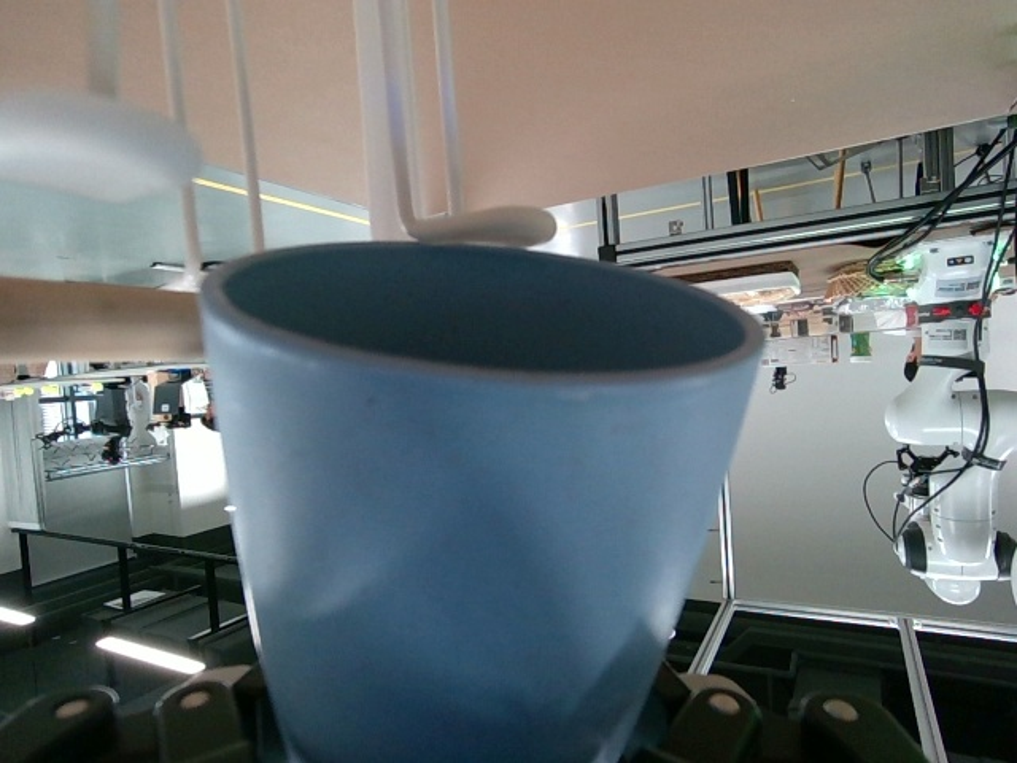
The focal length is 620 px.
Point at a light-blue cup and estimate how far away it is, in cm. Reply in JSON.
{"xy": [477, 526], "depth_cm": 7.3}
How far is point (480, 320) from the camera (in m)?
0.126
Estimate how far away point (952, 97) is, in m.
0.487
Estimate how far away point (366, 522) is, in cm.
7.4
